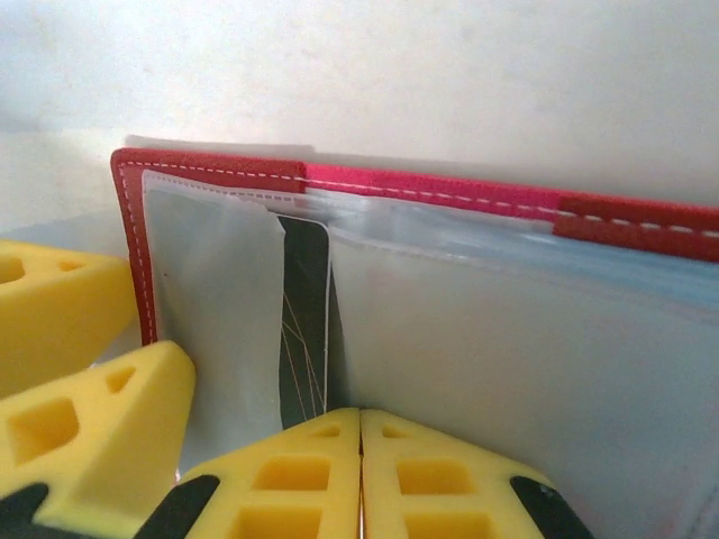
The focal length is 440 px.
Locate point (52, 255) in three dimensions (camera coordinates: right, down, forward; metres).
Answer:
(-0.077, -0.004, 0.111)

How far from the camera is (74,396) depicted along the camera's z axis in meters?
0.08

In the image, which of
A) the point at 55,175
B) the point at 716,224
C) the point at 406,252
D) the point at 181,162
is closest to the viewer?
the point at 716,224

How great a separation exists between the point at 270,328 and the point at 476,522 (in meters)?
0.06

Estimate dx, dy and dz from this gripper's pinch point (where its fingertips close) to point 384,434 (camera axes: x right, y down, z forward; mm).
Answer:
(4, -4, -15)

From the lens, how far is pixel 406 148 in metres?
0.07

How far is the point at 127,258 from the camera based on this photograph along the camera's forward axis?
12.3cm

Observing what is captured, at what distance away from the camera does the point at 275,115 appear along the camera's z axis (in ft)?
0.27

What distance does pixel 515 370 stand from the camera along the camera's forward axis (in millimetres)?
70

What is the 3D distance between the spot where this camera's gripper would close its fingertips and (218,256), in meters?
0.05

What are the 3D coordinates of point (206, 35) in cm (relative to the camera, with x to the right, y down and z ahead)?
(-2.9, -4.5, 8.5)

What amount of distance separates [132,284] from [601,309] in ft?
0.36

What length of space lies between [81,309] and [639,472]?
0.12m

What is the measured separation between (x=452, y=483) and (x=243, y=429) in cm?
6.0

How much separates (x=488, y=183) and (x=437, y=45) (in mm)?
21

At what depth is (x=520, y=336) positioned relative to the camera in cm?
6.8

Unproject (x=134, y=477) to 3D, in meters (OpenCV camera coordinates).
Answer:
(-0.042, 0.039, 0.083)

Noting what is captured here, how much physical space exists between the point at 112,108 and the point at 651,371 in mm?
122

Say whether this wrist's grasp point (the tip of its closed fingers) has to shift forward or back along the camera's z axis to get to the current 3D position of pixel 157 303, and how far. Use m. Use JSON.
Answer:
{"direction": "forward", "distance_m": 0.022}

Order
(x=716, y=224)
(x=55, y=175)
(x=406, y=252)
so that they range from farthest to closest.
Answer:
(x=55, y=175) > (x=406, y=252) > (x=716, y=224)

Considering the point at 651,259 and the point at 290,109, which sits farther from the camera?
the point at 290,109

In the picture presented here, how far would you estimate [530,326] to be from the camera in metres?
0.07

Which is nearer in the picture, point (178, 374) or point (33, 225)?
point (178, 374)

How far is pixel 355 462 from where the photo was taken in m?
0.07

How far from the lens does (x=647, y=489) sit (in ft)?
0.21

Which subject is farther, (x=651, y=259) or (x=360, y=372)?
(x=360, y=372)

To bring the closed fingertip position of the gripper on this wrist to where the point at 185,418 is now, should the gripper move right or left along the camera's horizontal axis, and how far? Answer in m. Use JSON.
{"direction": "left", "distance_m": 0.042}
